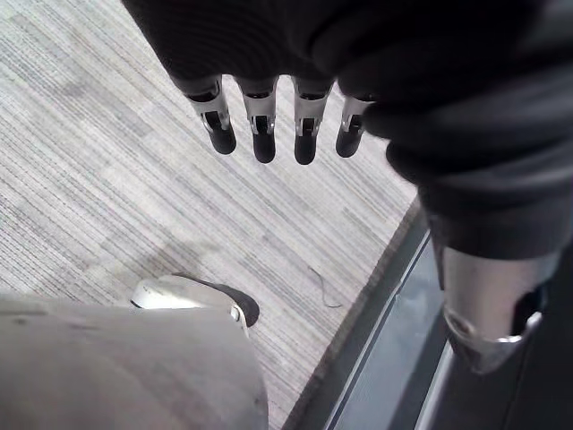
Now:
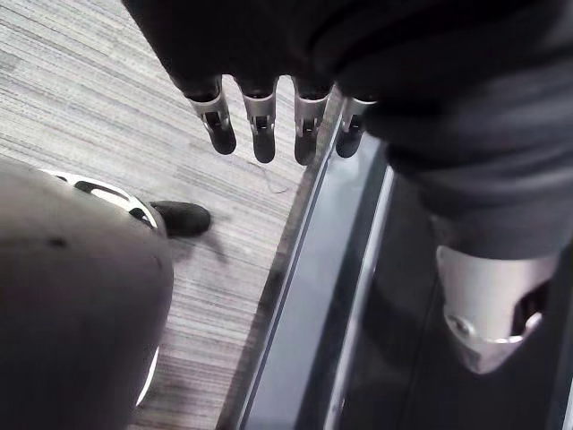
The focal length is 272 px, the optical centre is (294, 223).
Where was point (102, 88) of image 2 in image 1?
[209, 171]
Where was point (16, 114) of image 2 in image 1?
[130, 171]
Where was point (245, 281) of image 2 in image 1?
[270, 400]
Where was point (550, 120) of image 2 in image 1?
on the gripper
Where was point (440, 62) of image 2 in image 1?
on the gripper
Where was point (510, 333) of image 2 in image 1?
on the gripper
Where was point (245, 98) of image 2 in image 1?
on the gripper
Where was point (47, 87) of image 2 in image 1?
[166, 158]
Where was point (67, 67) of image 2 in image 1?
[188, 147]
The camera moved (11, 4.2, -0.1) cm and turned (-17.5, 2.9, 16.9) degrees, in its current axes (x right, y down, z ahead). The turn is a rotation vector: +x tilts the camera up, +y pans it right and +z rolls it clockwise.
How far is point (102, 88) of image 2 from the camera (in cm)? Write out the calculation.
Same point in image 1: (209, 171)
Lens distortion: small
With the camera's turn undone = (209, 171) rotated by (17.5, -2.9, -16.9) degrees = (158, 110)
Shift in x = 158 - 102 = 56 px
Pixels from centre = 158 - 294 = -136 px
Depth = (focal length * move right - pixels from centre * move ahead) / shift = (272 * 11 - (-136) * (-0.1)) / 56 = (2992 - 13.6) / 56 = 2978.4 / 56 = 53.2 cm
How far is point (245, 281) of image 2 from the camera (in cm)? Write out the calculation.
Same point in image 1: (270, 400)
Lens distortion: small
With the camera's turn undone = (270, 400) rotated by (17.5, -2.9, -16.9) degrees = (295, 301)
Shift in x = 295 - 245 = 50 px
Pixels from centre = 295 - 294 = 1 px
Depth = (focal length * move right - pixels from centre * move ahead) / shift = (272 * 11 - 1 * (-0.1)) / 50 = (2992 - (-0.1)) / 50 = 2992.1 / 50 = 59.8 cm
